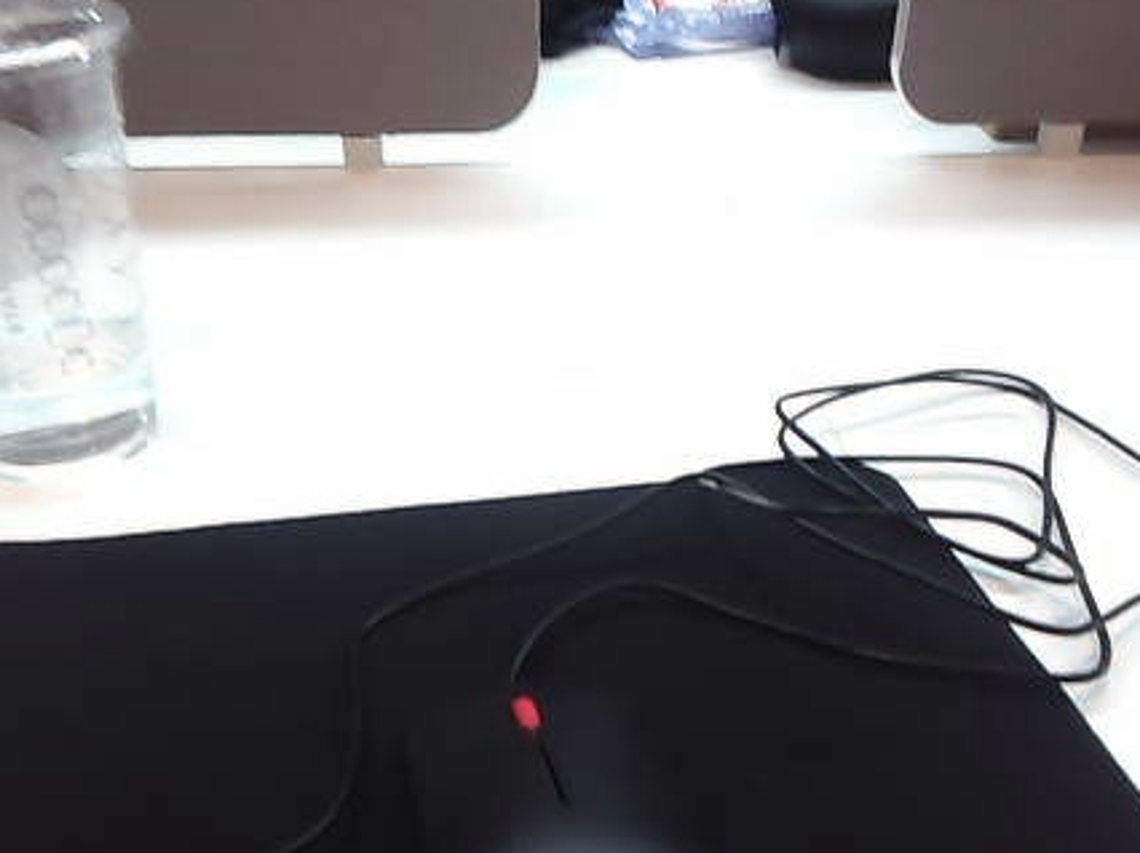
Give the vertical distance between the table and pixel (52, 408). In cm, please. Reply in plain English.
It's 2.8 cm up.
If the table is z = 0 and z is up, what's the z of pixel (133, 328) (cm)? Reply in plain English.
It's 4.7 cm up.
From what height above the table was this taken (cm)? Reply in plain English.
The camera is at 22.5 cm.
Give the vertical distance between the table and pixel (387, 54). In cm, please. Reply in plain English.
Its height is 6.5 cm.
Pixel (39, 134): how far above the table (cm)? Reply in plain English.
It's 11.9 cm up.
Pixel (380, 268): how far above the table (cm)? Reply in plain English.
Its height is 0.0 cm.
